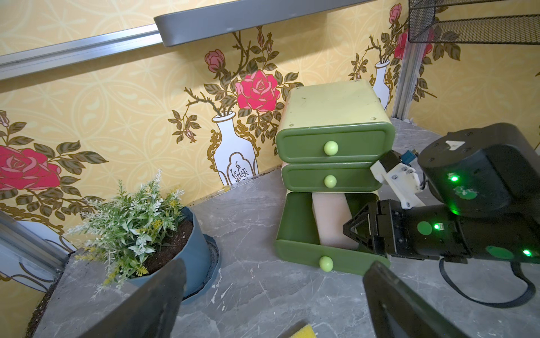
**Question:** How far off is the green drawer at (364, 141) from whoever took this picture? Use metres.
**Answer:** about 0.289 m

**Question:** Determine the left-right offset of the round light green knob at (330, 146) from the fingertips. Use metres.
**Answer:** right by 0.094 m

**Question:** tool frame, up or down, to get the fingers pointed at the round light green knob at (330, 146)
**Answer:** down

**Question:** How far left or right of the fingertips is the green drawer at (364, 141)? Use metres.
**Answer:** right by 0.142 m

